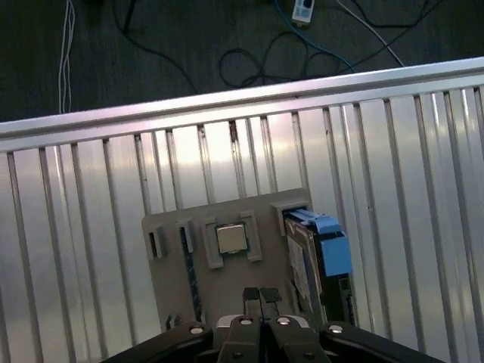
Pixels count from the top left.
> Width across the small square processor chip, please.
roughly 32 mm
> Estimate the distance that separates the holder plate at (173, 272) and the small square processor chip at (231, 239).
roughly 83 mm
